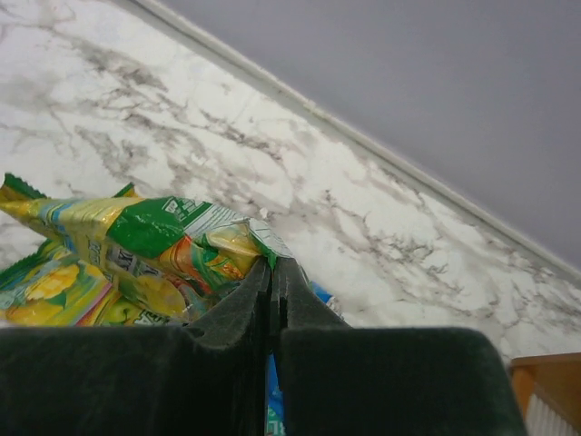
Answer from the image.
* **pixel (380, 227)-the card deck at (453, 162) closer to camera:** not found
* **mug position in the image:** not found
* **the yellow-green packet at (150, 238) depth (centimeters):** 14.3
